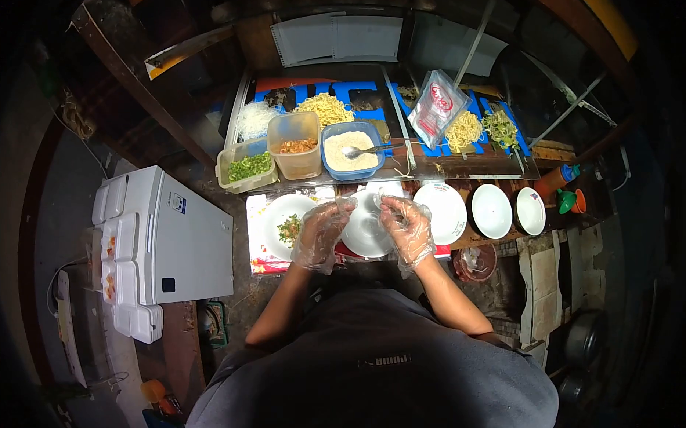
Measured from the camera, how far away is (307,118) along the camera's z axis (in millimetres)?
477

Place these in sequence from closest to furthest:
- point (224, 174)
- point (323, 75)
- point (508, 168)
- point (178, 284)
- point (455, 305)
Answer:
point (455, 305), point (224, 174), point (508, 168), point (323, 75), point (178, 284)

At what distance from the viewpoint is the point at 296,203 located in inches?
22.27

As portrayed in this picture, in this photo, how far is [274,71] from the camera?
0.588m

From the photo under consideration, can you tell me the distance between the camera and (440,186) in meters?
0.553

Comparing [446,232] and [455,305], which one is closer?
[455,305]

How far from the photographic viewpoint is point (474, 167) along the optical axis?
0.493 meters

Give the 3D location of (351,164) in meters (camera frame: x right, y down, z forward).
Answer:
(0.017, -0.099, 0.449)

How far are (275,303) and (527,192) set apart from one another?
0.800m

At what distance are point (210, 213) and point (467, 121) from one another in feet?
4.229

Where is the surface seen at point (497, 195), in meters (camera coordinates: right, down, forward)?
(0.463, -0.055, 0.564)

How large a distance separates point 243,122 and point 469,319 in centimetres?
63.9

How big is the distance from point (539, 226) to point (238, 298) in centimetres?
165.7

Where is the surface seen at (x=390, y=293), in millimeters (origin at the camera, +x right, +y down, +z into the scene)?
(92, 153, 412)

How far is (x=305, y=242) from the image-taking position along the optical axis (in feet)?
1.229

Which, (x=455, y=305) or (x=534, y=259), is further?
(x=534, y=259)

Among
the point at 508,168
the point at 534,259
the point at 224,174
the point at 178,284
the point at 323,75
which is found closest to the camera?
the point at 224,174

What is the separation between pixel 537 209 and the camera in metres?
0.561

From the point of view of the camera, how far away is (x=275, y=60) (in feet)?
1.815

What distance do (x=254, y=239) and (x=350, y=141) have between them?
336 millimetres

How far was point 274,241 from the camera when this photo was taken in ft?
1.788

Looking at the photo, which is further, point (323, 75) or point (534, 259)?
point (534, 259)

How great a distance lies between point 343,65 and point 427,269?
0.632 m
